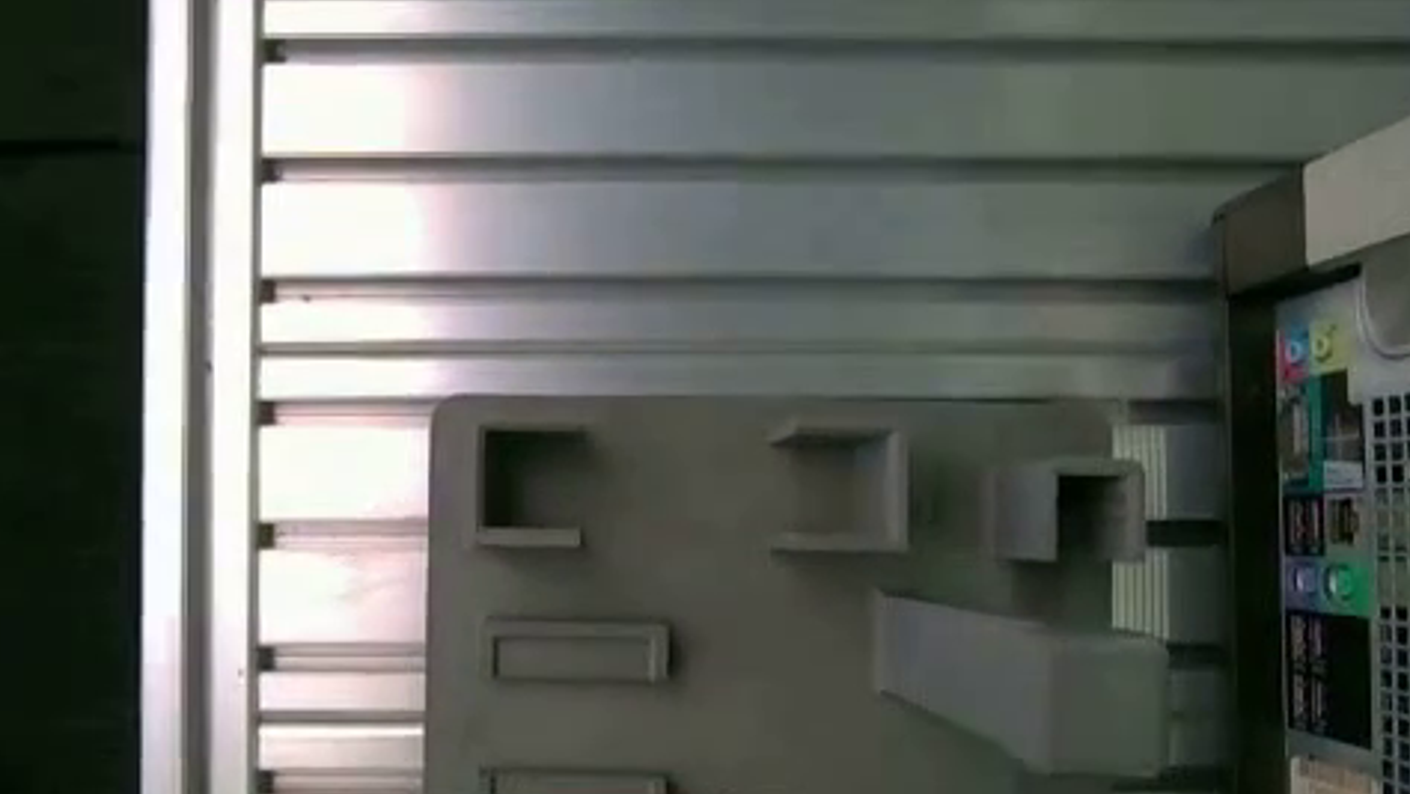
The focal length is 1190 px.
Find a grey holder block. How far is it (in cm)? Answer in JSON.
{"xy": [1072, 703], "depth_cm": 23.4}
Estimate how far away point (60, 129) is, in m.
1.241
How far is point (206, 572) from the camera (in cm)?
38.5
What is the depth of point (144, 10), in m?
1.248
